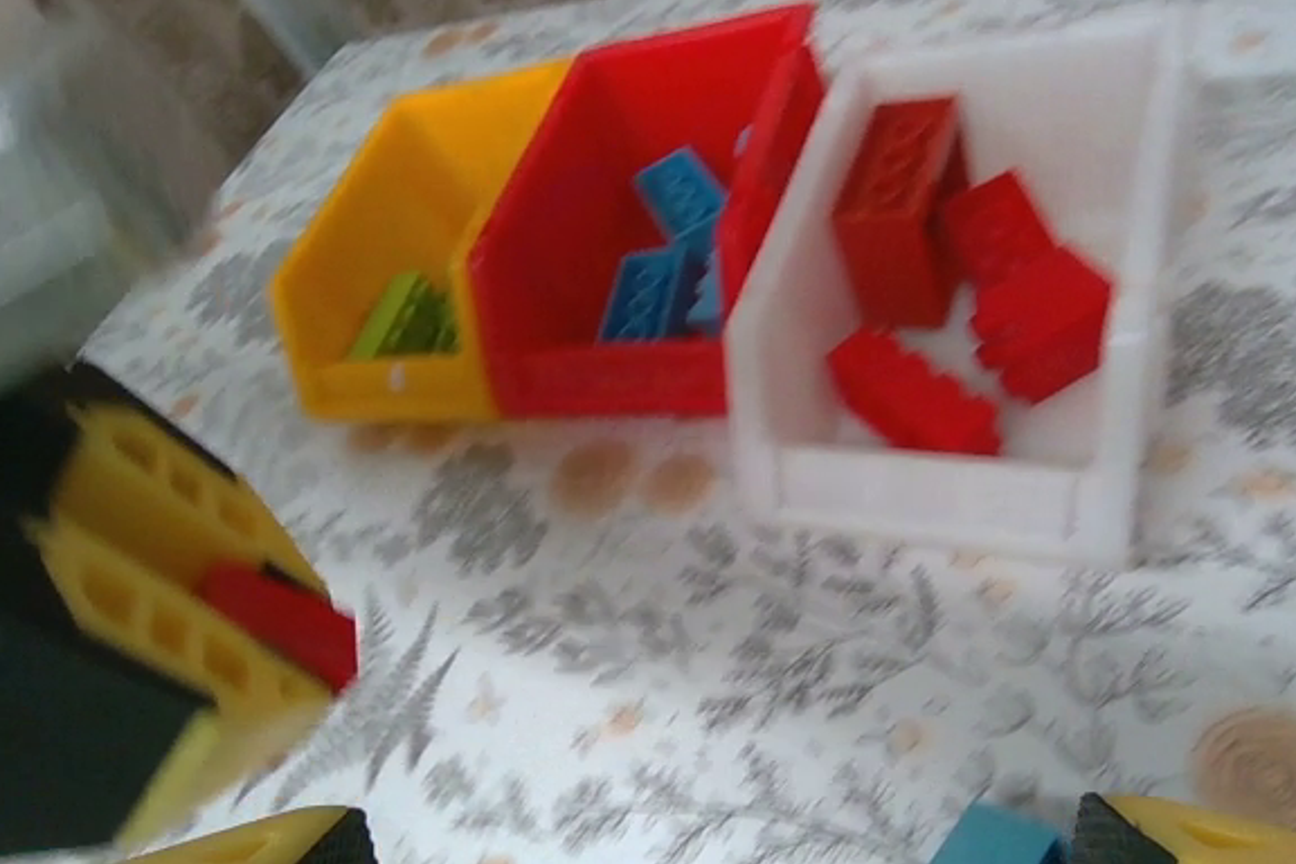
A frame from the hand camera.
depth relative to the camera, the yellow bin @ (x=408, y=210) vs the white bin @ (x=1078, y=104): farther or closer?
farther
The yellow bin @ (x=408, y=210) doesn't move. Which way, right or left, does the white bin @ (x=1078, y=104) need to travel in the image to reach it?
left
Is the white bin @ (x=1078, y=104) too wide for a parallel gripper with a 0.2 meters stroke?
nope
